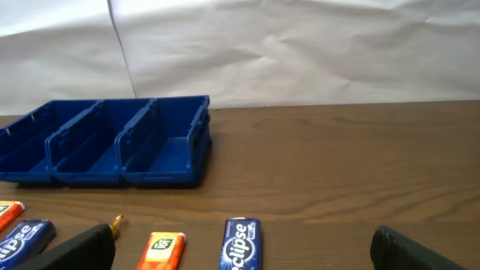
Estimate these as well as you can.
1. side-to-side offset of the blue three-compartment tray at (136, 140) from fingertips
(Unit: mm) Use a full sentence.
I need to move sideways to line up with the blue three-compartment tray at (136, 140), and the move is 162 mm left.
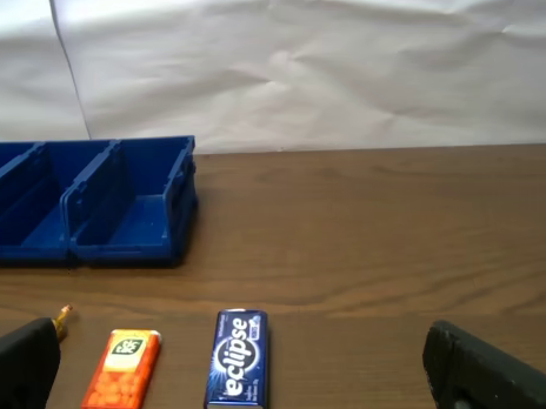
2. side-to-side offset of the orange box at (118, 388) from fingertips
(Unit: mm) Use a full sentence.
I need to move sideways to line up with the orange box at (118, 388), and the move is 86 mm left.
